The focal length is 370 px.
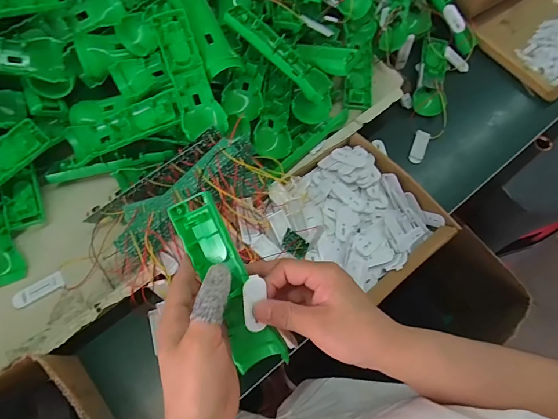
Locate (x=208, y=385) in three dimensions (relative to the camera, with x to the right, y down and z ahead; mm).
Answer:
(-47, 117, 243)

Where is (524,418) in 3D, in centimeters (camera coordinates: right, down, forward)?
(16.4, 14.0, 24.4)

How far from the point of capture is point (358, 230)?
0.46 meters

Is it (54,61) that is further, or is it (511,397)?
(54,61)

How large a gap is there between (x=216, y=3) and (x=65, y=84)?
21.5 cm

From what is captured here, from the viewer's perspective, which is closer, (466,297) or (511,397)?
(511,397)

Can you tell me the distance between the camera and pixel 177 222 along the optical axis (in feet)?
1.05

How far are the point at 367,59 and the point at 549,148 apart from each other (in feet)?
1.54

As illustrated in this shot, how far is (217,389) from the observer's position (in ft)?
0.82

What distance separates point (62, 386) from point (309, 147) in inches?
14.34

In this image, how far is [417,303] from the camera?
3.043 feet

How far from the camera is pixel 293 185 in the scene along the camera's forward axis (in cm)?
45.1

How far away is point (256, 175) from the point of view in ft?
1.41

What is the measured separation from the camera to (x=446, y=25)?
0.56 metres

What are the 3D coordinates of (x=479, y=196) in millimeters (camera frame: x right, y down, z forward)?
(472, -30, 861)

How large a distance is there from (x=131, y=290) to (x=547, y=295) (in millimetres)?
1367

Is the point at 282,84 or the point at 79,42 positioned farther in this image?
the point at 282,84

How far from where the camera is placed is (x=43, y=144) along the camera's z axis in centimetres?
42.4

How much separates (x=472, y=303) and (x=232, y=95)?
695 millimetres

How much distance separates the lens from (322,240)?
17.11 inches

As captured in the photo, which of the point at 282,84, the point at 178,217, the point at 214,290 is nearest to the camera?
the point at 214,290

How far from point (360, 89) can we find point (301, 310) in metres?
0.35

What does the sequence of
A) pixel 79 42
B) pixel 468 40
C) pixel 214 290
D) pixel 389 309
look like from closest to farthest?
1. pixel 214 290
2. pixel 79 42
3. pixel 468 40
4. pixel 389 309
